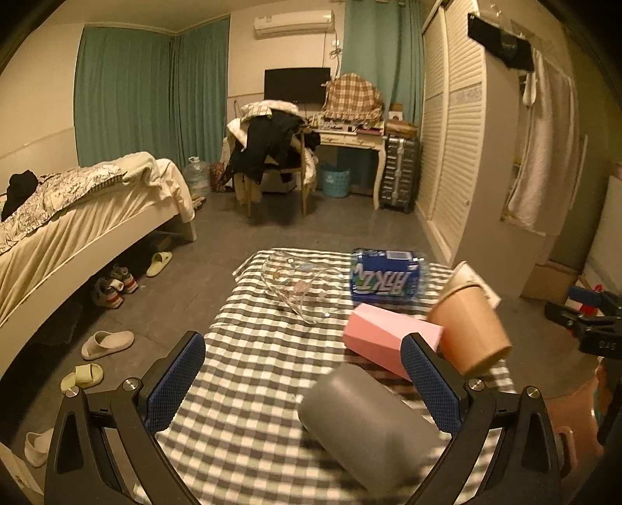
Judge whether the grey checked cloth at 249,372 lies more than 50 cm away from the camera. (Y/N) N.
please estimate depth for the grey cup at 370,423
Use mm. Its depth is about 131 mm.
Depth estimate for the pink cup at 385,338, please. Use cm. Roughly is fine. Depth: 21 cm.
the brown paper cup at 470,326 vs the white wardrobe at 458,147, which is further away I think the white wardrobe.
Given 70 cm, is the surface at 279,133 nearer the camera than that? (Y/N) N.
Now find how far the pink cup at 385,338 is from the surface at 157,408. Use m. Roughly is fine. I get 0.20 m.
